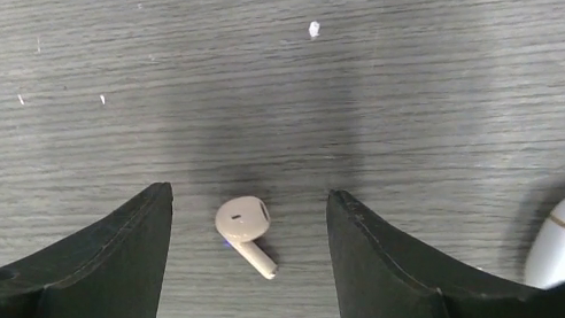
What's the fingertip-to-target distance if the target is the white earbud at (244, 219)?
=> 0.2 inches
